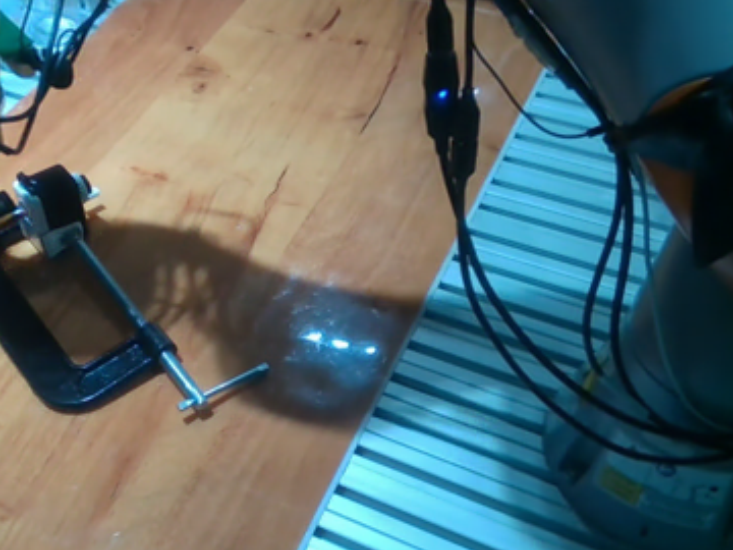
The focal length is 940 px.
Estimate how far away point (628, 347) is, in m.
0.702
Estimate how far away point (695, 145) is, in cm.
50.4
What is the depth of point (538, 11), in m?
0.548
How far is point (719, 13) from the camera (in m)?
0.480
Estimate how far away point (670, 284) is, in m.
0.682
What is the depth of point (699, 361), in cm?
66.1
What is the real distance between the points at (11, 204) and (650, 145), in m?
0.583
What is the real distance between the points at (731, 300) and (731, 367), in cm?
13.6
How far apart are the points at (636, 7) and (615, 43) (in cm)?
2.3
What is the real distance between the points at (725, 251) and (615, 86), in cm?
11.0
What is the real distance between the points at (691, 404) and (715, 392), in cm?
1.9
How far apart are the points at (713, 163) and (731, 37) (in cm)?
6.5
